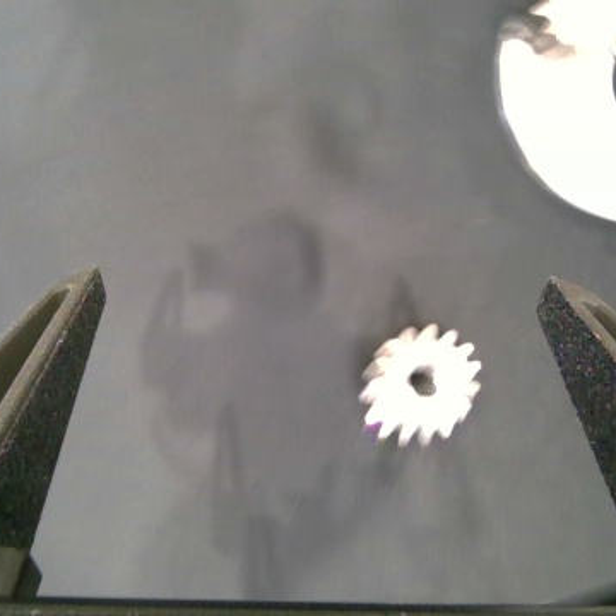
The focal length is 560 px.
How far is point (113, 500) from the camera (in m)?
0.274
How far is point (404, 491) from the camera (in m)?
0.282
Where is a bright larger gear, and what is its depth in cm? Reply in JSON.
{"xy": [421, 387], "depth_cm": 25.7}
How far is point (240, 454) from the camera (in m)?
0.275
